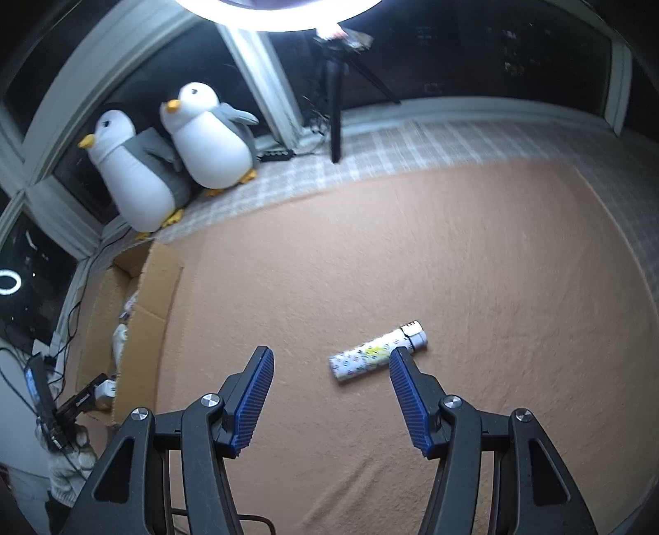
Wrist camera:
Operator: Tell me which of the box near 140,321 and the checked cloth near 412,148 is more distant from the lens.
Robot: checked cloth
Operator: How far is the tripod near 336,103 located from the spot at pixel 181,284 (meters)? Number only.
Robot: 0.340
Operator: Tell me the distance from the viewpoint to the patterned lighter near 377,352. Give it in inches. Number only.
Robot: 7.9
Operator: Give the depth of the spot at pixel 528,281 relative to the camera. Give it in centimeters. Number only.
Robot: 19.6
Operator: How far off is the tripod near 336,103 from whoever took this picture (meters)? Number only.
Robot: 0.292
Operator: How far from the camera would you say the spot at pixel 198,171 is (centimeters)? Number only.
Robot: 35.6
